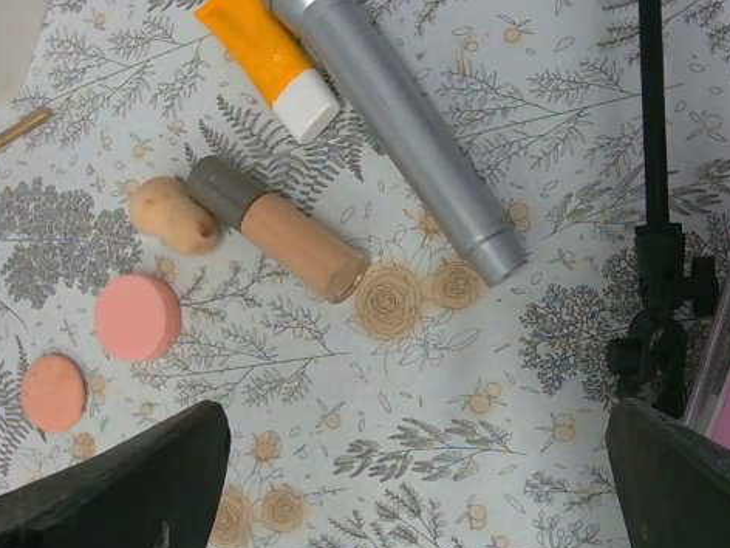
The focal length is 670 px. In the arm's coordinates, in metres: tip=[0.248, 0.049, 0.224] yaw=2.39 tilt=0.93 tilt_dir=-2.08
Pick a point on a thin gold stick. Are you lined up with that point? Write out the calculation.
Thin gold stick: at (34, 119)
Spot straight below the gripper: (545, 369)
Offset right in the image ~ -0.346 m
Offset up in the image ~ 0.168 m
Image right, in the arm's axes = (cos(yaw), sin(yaw)) = (cos(2.39), sin(2.39)) = (-0.731, 0.683)
Image up, in the arm's axes = (-sin(yaw), cos(yaw)) = (-0.683, -0.731)
Move = offset right * image right + offset up * image up = -0.346 * (-0.731, 0.683) + 0.168 * (-0.683, -0.731) = (0.138, -0.359) m
New position = tip + move = (0.248, 0.049) + (0.138, -0.359) = (0.386, -0.310) m
Distance to move = sqrt(0.138**2 + (-0.359)**2) = 0.385 m
Lined up (within 0.02 m)? 0.385 >= 0.02, so no
